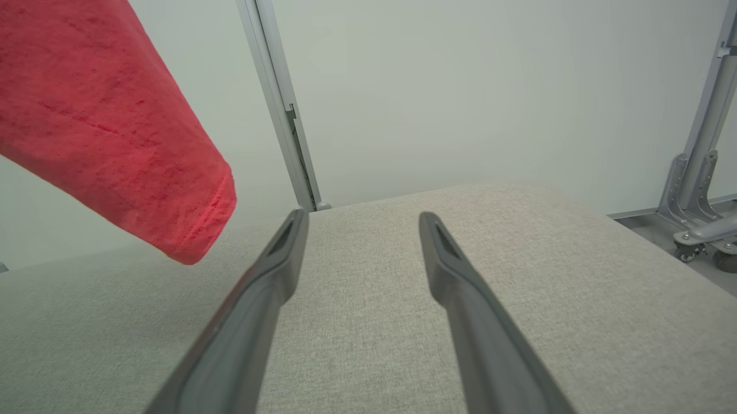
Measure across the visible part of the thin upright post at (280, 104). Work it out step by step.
Physical span ~ 6.6 cm
Edge pixels: (268, 108), (296, 100)
Span in pixels = sqrt((296 - 268)**2 + (108 - 100)**2) = 29 px
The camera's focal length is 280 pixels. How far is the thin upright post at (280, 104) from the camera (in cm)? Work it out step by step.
Depth = focal length * physical span / span in pixels = 280 * 6.6 / 29 = 63.7 cm
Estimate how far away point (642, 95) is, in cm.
64.1
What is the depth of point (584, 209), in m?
0.343
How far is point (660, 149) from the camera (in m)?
0.707
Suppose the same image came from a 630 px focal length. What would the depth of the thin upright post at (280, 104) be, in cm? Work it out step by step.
Depth = focal length * physical span / span in pixels = 630 * 6.6 / 29 = 143.4 cm
